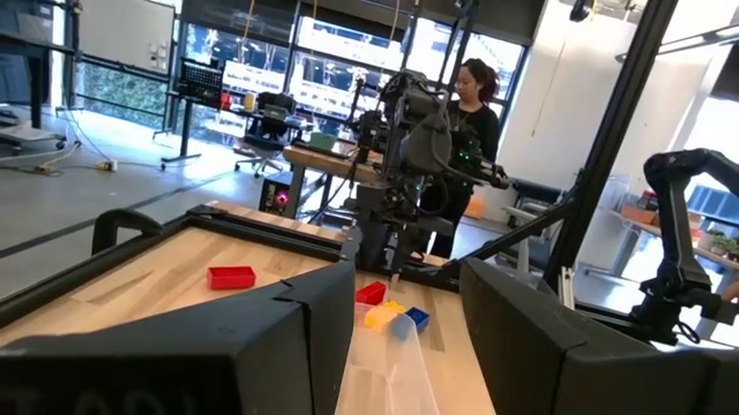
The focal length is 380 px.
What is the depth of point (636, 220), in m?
3.55
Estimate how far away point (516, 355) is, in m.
0.07
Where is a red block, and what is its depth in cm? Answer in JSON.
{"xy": [226, 277], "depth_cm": 55.2}
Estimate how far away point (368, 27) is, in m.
4.19
